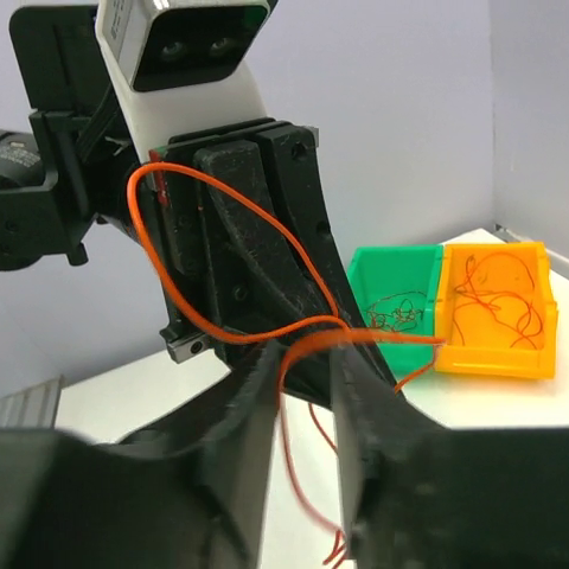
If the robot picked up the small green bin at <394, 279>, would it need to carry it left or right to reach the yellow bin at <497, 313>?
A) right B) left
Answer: A) right
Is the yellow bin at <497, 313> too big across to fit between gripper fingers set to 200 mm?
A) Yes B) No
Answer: B) No
